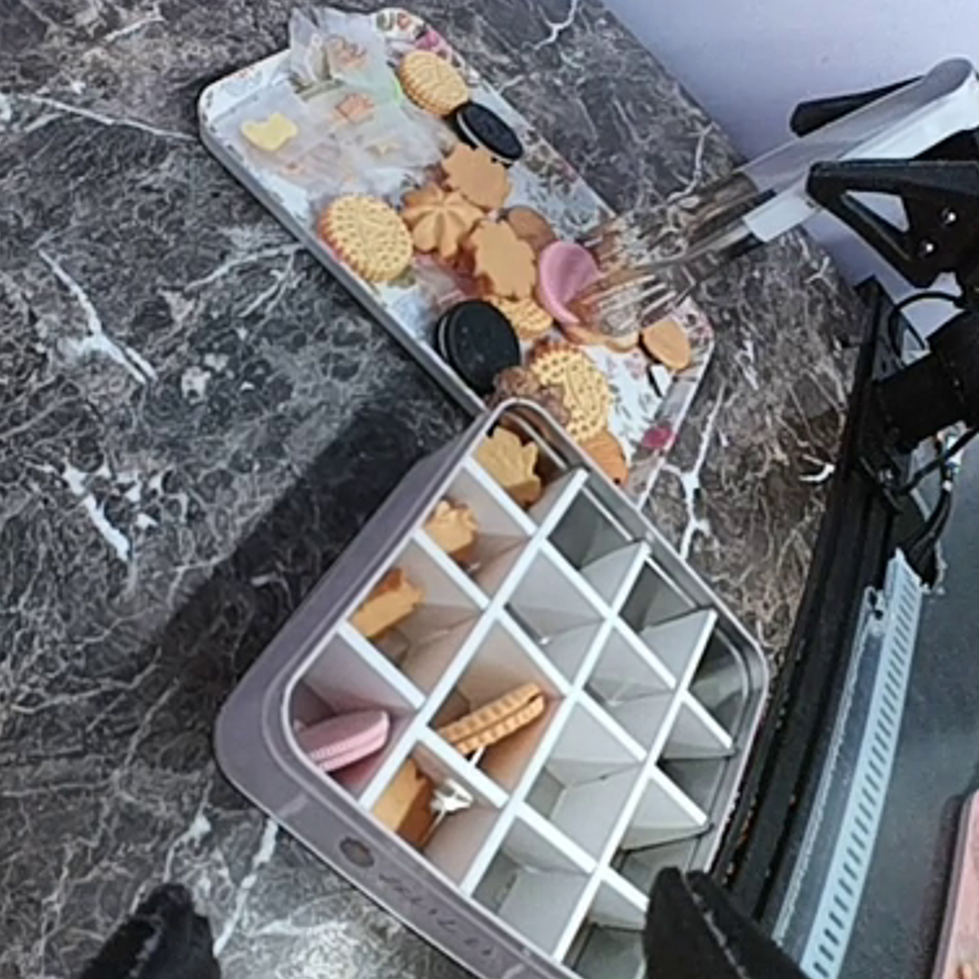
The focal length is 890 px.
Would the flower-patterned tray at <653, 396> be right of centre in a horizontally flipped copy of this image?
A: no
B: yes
A
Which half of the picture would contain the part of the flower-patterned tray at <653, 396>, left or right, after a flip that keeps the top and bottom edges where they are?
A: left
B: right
A
